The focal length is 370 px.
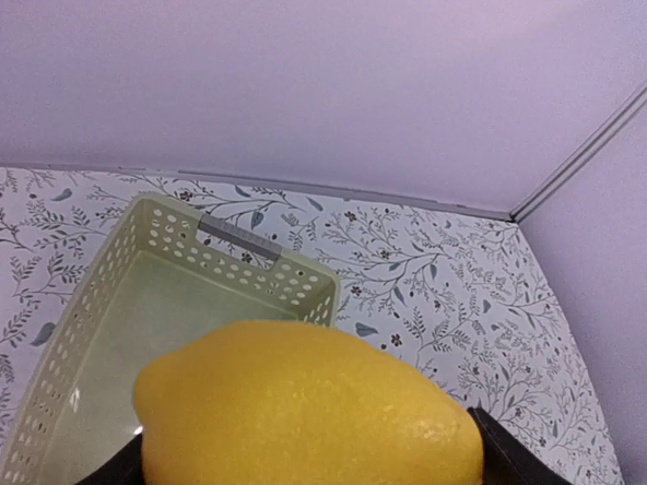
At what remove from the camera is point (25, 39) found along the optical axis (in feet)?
0.81

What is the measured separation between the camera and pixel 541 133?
2.001 feet

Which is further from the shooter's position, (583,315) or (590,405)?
(583,315)

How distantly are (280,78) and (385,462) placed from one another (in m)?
0.41

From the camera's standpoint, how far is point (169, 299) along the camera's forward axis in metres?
0.35

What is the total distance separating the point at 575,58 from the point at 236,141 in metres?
0.55

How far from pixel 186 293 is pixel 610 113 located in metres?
0.86

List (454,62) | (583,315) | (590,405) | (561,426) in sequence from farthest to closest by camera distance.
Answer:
1. (583,315)
2. (590,405)
3. (561,426)
4. (454,62)

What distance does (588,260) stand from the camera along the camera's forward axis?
0.69 meters

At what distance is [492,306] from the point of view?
1.910 feet

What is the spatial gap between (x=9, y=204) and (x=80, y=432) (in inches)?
10.30

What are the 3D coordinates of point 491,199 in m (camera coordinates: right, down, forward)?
(0.373, -0.096, 0.769)

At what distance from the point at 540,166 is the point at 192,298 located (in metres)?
0.73

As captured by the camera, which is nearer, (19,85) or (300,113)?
(19,85)

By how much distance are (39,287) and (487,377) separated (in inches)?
22.57

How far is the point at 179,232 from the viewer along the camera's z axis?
1.108ft

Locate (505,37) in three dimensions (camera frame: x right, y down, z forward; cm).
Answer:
(24.5, -27.5, 40.8)

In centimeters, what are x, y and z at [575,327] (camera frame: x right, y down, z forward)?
(55.8, 18.7, 68.2)

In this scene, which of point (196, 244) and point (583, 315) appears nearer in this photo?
point (196, 244)

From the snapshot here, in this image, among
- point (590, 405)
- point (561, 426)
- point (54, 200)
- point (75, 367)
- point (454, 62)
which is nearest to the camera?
point (75, 367)

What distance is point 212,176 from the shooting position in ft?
1.55

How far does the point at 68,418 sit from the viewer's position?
240 millimetres

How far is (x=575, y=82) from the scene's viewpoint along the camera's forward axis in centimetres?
50.5
